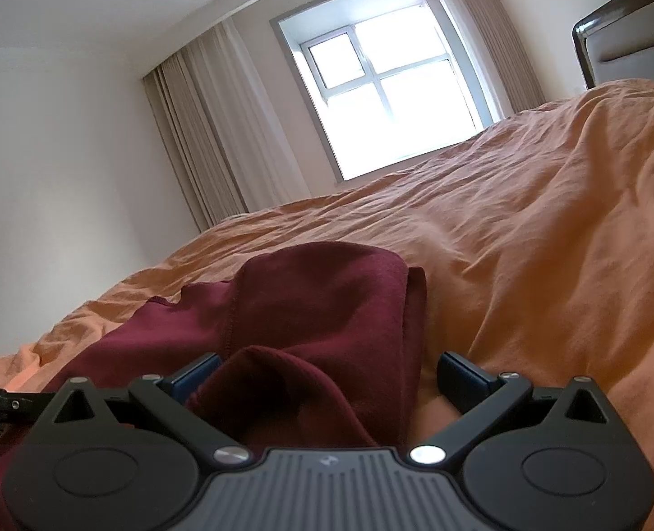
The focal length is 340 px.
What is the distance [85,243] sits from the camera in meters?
1.820

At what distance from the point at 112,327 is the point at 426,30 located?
11.947 feet

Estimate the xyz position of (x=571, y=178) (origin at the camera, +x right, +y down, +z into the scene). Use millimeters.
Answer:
(205, -76, 221)

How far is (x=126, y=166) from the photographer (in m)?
2.315

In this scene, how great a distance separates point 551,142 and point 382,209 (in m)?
0.283

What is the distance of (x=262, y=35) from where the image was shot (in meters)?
2.488

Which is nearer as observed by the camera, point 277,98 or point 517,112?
point 517,112

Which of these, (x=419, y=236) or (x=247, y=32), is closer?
(x=419, y=236)

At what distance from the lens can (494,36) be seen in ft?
6.435

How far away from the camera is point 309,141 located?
274.7 centimetres

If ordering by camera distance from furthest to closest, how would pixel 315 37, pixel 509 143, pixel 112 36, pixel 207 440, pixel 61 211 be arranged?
pixel 315 37 → pixel 112 36 → pixel 61 211 → pixel 509 143 → pixel 207 440

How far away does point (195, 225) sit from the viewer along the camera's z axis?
302.2 centimetres

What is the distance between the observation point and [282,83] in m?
2.617

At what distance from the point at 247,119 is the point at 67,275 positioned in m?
1.927

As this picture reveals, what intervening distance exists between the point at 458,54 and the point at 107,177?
3.274 m

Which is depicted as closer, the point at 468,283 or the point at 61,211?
the point at 468,283

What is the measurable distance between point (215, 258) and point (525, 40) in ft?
9.050

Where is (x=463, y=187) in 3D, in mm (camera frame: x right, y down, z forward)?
(178, -104, 406)

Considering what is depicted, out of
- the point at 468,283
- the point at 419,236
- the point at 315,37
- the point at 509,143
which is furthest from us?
the point at 315,37

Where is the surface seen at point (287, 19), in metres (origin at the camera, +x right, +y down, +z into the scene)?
(-0.366, -2.260, 2.442)

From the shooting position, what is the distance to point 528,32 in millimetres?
1715

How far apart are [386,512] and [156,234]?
2870 millimetres

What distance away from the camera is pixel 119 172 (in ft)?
7.317
